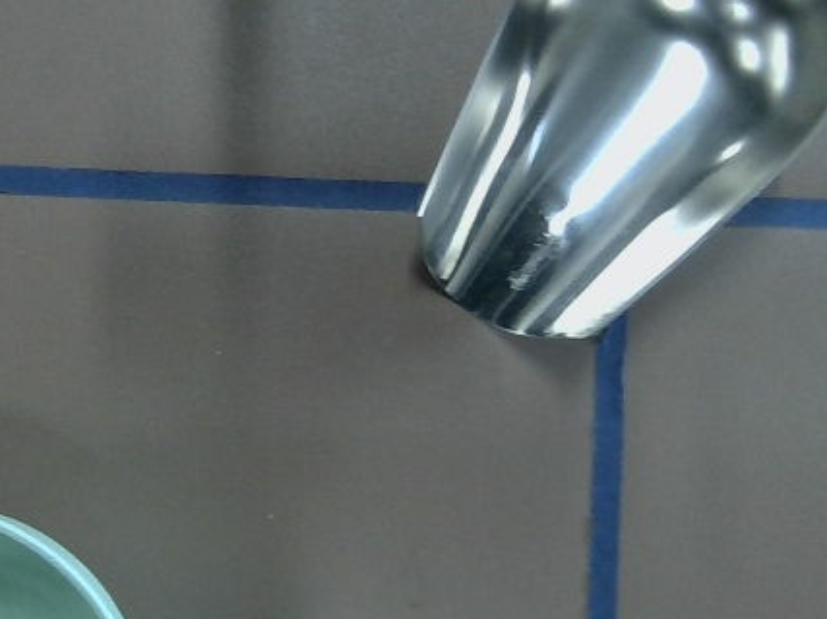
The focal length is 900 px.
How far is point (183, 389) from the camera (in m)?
0.308
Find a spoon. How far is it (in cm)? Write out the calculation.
Pixel: (667, 57)
Edge pixels: (501, 31), (775, 175)
Size in pixels = √((775 − 501)² + (175 − 31)²) = 310 px
Real size ≈ 9.5 cm
Depth = focal length × real size / size in pixels = 900 × 9.5 / 310 = 27.6 cm
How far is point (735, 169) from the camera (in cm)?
27.8
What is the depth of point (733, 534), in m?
0.303
